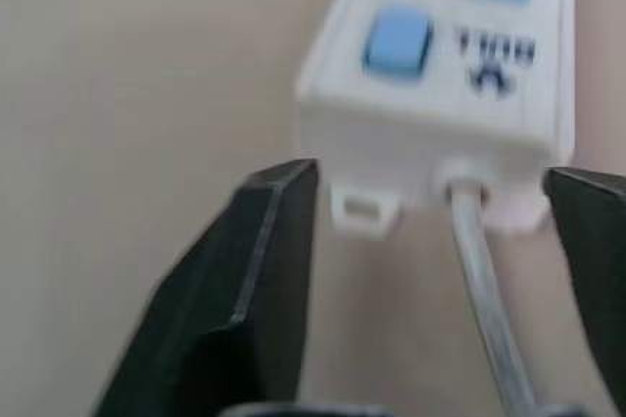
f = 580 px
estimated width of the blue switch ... 13 millimetres
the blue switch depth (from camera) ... 128 millimetres
